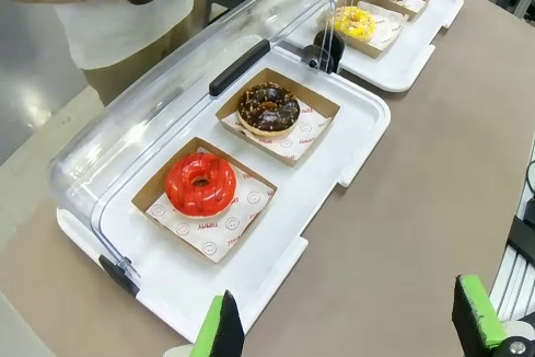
**Quick check: width of the chocolate donut near (269, 111)?
[A] 15.0 centimeters
[B] 8.8 centimeters**
B

**How far away does the red-glazed donut near (200, 182) sit from the point where this was shot?
[A] 92.4 centimeters
[B] 49.8 centimeters
[C] 171.6 centimeters**
B

**Does the red-glazed donut near (200, 182) have a width larger than 17 centimeters?
[A] Yes
[B] No**
B

**I'd like to know which is nearer the camera: the white tray near (178, 284) or the cardboard tray near (317, 101).
[A] the white tray
[B] the cardboard tray**
A

